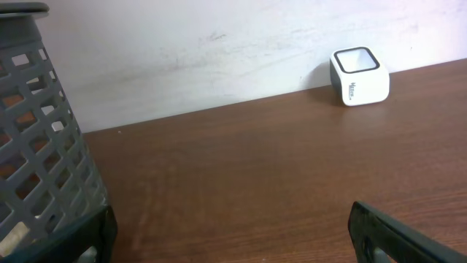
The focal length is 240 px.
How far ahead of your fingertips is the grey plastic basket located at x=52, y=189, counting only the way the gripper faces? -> Still 11.1 centimeters.
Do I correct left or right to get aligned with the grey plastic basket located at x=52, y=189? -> left
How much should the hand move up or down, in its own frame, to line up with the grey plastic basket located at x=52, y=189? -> Move 8.0 centimeters down.
